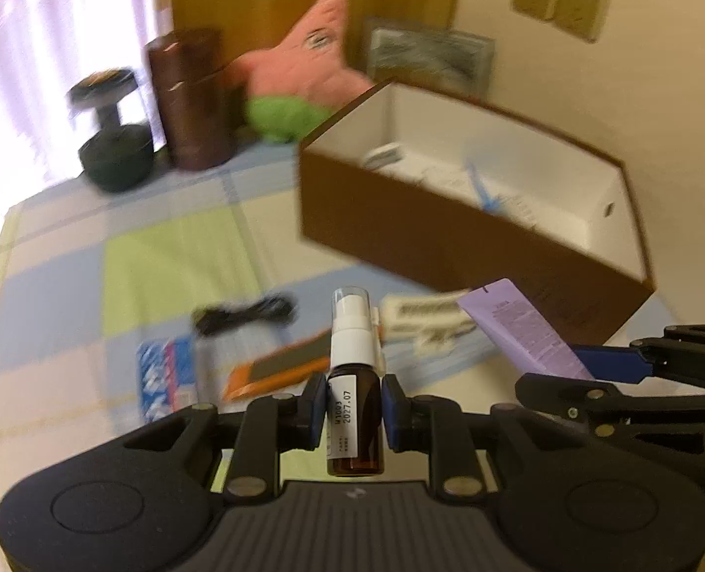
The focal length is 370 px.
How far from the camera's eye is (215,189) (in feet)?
1.461

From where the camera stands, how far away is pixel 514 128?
420mm

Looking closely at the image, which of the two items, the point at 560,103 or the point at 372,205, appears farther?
the point at 560,103

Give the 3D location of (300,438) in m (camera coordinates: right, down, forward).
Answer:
(-0.015, 0.045, 0.101)

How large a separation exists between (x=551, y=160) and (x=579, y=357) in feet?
1.187

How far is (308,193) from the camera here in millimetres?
339

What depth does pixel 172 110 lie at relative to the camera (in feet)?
1.293

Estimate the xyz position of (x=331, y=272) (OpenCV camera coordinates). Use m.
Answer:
(-0.021, -0.014, 0.371)

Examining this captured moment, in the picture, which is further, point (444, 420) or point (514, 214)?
point (514, 214)

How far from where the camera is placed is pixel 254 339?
0.316 m

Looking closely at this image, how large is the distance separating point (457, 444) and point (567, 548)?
0.126ft

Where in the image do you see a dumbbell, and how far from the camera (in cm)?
[114, 132], 39.2 cm

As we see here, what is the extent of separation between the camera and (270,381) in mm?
278

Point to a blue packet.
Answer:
(164, 378)

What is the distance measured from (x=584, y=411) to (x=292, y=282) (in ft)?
0.952

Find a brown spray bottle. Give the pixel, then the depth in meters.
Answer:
(354, 393), 0.134 meters

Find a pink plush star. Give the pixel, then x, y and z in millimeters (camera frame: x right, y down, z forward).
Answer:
(307, 68), at (-60, -290, 427)

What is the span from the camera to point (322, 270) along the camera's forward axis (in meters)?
0.372

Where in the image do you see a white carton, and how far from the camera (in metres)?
(425, 314), 0.314 metres

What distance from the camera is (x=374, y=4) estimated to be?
19.00 inches

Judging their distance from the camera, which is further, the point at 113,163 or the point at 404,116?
the point at 404,116

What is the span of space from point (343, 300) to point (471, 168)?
40.8 centimetres

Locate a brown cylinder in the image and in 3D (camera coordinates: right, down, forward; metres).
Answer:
(193, 102), at (-0.202, -0.234, 0.396)
